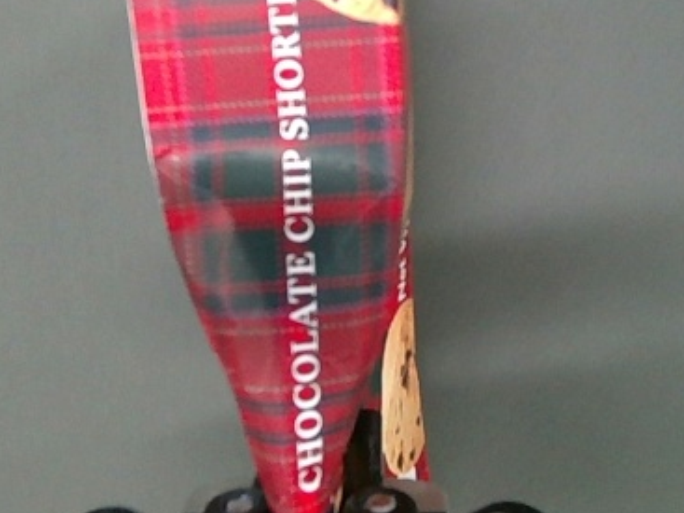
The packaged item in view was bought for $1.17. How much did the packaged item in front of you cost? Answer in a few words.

$1.17

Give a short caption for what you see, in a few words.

Red tartan chocolate chip shortbread package

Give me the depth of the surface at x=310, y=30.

0.089 m.

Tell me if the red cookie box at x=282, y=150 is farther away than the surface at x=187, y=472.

No.

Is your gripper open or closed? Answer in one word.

Closed

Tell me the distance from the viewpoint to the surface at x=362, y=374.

About 0.105 m.

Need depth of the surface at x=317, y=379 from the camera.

0.102 m or so.

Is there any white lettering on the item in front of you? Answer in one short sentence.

Yes, there is white lettering on it.

